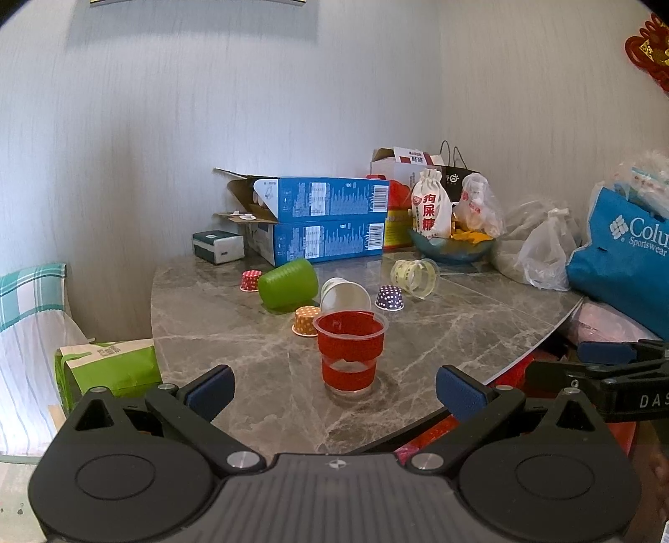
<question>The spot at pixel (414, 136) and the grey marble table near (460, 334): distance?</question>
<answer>About 95.3 centimeters.</answer>
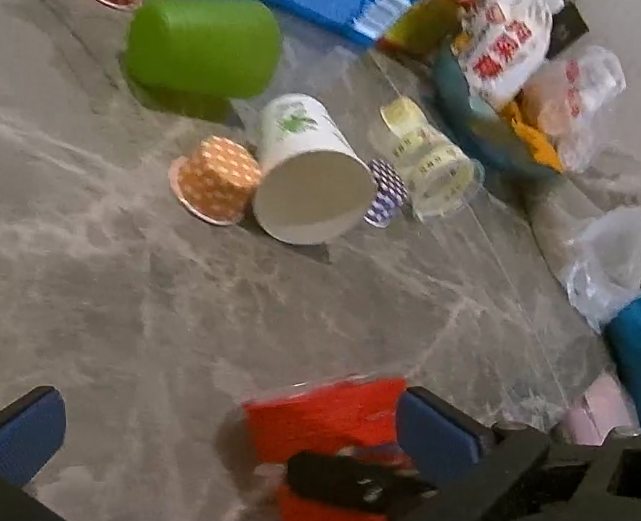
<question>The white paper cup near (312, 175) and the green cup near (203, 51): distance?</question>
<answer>About 10.2 centimeters.</answer>
